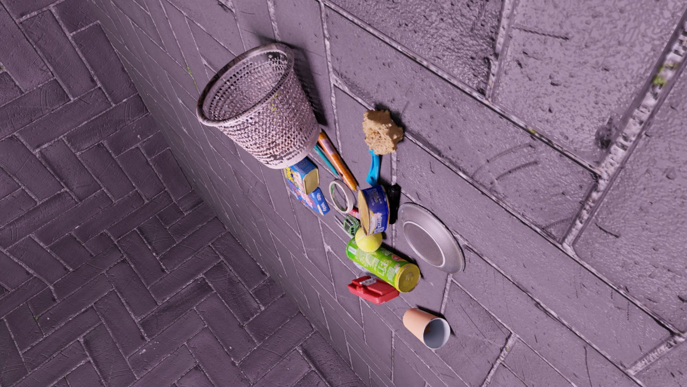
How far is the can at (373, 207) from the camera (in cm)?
104.4
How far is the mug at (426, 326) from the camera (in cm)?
124.8
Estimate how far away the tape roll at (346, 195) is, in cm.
121.5
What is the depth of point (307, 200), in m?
1.419
